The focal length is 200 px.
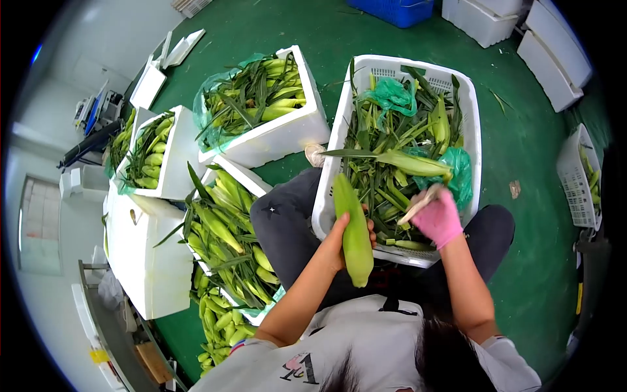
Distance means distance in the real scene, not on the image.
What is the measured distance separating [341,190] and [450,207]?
24.2cm

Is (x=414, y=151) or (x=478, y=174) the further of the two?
(x=414, y=151)

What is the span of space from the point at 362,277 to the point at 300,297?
0.423ft

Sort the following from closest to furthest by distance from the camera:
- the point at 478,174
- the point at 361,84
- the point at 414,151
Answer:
1. the point at 478,174
2. the point at 414,151
3. the point at 361,84

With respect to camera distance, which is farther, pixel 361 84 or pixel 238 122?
pixel 238 122

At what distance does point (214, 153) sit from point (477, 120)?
103.5 centimetres

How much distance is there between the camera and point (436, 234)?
0.35m

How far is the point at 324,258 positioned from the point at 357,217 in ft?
0.33

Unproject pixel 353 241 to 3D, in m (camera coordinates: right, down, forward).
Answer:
(0.081, 0.092, 0.365)

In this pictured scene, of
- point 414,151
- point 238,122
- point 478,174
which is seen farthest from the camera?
point 238,122

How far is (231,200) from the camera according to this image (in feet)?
2.53

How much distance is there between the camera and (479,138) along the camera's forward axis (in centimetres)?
44.8

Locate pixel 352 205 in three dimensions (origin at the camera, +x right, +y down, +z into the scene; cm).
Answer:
(7.8, 2.4, 36.8)

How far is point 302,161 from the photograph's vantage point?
1.04 metres

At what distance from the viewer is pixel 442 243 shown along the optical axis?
0.34m

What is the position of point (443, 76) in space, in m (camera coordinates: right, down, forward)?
(0.493, -0.431, 0.529)

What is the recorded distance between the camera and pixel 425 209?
432 mm

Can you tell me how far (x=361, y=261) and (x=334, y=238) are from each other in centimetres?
7.1

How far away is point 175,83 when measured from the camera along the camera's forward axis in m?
1.65

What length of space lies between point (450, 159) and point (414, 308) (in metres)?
0.42

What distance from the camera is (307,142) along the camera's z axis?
936 millimetres

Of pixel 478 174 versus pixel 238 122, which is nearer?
pixel 478 174

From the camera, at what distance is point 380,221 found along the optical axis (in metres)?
0.63
